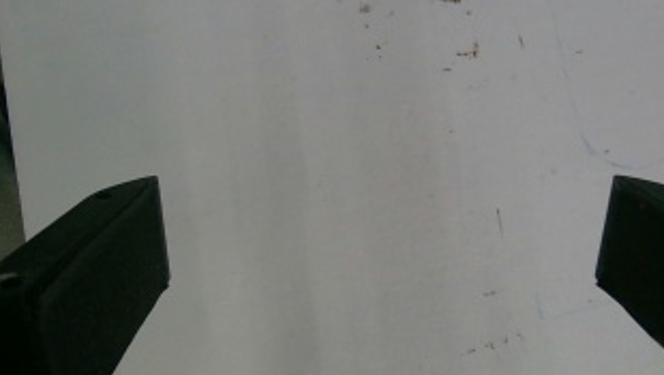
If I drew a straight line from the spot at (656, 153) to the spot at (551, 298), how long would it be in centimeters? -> 11.3 cm
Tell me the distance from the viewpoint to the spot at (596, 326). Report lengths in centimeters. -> 26.4 cm
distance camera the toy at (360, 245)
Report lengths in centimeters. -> can't see any toy
